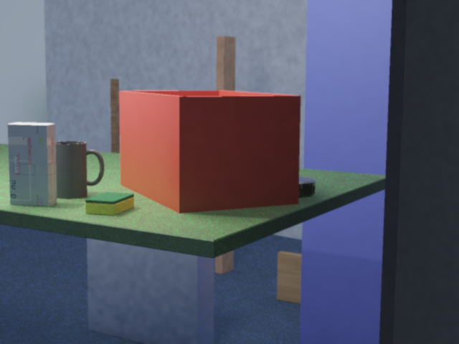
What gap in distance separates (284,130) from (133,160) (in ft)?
1.200

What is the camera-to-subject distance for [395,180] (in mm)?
992

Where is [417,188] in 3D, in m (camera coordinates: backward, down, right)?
(-1.063, 0.024, 0.272)

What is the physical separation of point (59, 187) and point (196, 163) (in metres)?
0.328

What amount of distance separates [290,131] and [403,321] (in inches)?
20.51

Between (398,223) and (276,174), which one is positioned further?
(276,174)

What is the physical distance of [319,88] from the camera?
265.1 centimetres

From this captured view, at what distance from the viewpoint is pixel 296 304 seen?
138.92 inches

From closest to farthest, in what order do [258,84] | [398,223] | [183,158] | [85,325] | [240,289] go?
[398,223] < [183,158] < [85,325] < [240,289] < [258,84]

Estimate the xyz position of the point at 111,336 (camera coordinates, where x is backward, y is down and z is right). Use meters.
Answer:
(-3.089, 0.693, -0.497)

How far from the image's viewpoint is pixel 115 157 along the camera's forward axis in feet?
7.454

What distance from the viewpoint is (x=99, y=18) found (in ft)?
19.692

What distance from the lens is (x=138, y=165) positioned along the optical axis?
159.7 cm

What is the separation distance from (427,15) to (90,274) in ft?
7.691

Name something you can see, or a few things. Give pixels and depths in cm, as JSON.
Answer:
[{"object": "sponge", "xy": [109, 203], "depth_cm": 135.4}]

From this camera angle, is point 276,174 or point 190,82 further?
point 190,82

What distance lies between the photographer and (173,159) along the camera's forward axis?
1396 mm

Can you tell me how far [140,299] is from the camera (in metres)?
2.985
